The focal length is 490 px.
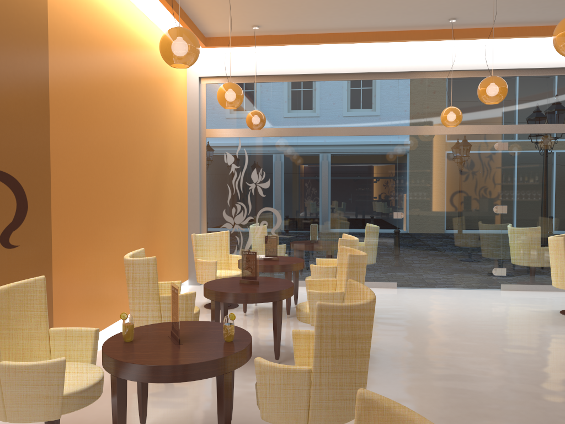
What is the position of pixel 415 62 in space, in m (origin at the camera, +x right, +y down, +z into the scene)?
(2.12, -2.37, 7.78)

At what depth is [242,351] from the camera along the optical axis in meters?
2.74

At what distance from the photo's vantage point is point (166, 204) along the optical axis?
7.19 meters

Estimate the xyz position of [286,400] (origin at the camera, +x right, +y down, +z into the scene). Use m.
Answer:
(0.02, 0.96, 2.50)

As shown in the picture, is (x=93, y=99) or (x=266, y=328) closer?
(x=93, y=99)

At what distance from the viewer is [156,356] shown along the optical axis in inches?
103

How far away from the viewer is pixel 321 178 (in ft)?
26.5

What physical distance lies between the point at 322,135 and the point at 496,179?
2.87 metres

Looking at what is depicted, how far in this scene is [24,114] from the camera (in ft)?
12.7

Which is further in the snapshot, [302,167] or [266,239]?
[302,167]

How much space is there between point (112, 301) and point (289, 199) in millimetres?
3580

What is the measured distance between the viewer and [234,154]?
27.0 ft

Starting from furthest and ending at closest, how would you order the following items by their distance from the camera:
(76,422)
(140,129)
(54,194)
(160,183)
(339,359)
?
(160,183)
(140,129)
(54,194)
(76,422)
(339,359)

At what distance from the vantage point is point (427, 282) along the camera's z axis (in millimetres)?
7974

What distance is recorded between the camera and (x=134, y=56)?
6018 mm

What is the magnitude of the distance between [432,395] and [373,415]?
2782mm

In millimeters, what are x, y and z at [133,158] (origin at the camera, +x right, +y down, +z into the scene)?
(-1827, -654, 6011)

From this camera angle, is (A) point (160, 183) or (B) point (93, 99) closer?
(B) point (93, 99)

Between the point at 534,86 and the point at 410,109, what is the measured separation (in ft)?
6.35

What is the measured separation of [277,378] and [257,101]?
6268 mm

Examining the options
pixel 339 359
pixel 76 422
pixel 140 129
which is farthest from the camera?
pixel 140 129

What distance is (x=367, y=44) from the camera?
763 cm

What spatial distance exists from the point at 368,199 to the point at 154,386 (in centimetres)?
502
